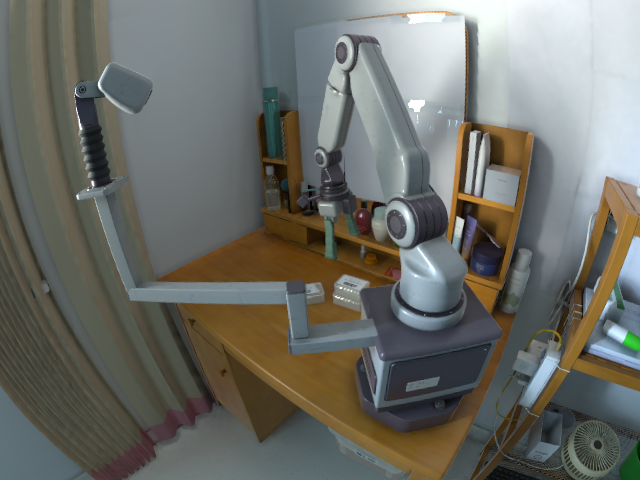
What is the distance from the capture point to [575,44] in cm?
45.4

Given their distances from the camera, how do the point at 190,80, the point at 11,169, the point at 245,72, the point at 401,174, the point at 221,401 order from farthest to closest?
the point at 221,401 > the point at 245,72 > the point at 190,80 > the point at 11,169 > the point at 401,174

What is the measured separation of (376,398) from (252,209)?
96.5 cm

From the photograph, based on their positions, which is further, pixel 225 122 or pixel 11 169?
pixel 225 122

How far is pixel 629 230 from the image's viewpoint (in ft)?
1.067

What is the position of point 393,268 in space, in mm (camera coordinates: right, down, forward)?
(227, 88, 970)

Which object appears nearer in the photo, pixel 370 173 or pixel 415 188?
pixel 415 188

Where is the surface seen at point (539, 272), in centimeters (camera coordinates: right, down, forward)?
(59.5, 8.8, 72.6)

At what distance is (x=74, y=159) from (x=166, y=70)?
1.320 ft

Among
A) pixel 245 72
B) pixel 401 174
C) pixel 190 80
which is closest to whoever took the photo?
pixel 401 174

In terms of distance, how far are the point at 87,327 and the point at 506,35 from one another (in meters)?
1.397

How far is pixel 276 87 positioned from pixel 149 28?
1.565 ft

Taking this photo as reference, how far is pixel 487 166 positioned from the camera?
0.678 metres

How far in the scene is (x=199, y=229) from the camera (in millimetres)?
1107

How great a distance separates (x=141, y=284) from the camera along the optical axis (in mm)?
433

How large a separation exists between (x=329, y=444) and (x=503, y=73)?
1.429m

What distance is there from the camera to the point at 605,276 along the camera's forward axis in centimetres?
37.4

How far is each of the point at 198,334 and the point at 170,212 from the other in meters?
0.424

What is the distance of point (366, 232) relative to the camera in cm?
95.8

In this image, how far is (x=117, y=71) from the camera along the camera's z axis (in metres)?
0.284

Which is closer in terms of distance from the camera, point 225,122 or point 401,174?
point 401,174

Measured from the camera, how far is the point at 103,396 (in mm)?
817

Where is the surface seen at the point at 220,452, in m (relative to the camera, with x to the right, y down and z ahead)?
(-0.425, 0.909, 1.117)
